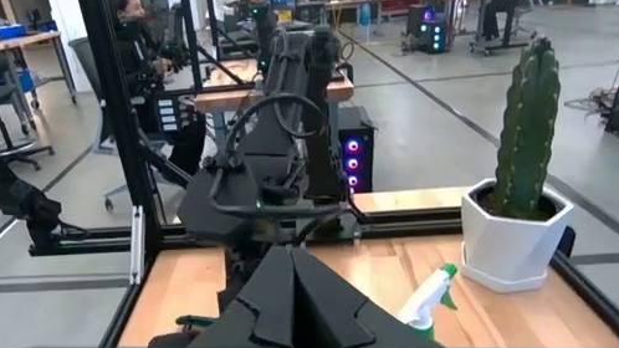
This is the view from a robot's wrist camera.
Q: If the cactus @ (533, 92) were moved to the other side of the spray bottle @ (431, 295), which way would it travel in the picture, right or left?
A: left
Q: After applying np.flipud to the image, which would appear lower, the spray bottle @ (431, 295) or the cactus @ (533, 92)?
A: the cactus
Q: To bring the cactus @ (533, 92) to the middle of the view, should the image content be dragged right or left?
A: left
Q: Which half of the picture would contain the white pot @ (508, 244), left or right, after a flip that keeps the left and right edges where they are?
A: right
Q: A puck slides from the spray bottle @ (431, 295) horizontally toward the left border of the image. Will it go over the image's central vertical line?
A: yes
